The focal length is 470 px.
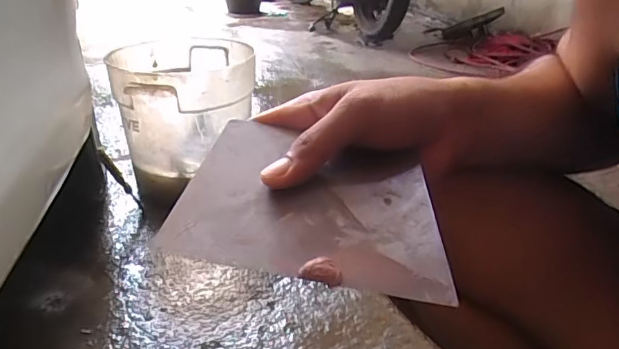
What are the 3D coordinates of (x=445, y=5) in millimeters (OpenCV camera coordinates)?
(692, -869, 2482)

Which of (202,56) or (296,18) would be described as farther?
(296,18)

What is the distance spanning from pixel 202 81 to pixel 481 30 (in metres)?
1.676

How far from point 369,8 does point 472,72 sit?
720mm

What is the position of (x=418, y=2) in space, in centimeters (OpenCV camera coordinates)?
(60.8, -96.2, 269.2)

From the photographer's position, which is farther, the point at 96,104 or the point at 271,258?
the point at 96,104

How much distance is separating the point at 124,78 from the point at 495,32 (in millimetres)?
1726

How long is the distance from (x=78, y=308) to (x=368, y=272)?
65.3cm

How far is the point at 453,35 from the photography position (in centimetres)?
219.1

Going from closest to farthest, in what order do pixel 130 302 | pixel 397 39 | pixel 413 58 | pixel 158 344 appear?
pixel 158 344 → pixel 130 302 → pixel 413 58 → pixel 397 39

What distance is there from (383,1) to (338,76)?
97.0 cm

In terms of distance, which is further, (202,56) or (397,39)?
(397,39)

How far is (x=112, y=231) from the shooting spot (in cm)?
91.8

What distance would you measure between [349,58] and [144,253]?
4.461 feet

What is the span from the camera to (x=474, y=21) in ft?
7.354

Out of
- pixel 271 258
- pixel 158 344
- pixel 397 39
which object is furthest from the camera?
pixel 397 39

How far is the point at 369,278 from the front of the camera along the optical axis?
0.230m

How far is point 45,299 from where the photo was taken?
736 mm

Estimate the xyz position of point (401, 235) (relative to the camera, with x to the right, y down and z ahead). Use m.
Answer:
(0.047, 0.031, 0.248)

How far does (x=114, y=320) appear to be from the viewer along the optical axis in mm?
709

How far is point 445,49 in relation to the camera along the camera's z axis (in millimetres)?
2063

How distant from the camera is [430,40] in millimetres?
2360

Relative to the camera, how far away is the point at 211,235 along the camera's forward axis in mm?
234
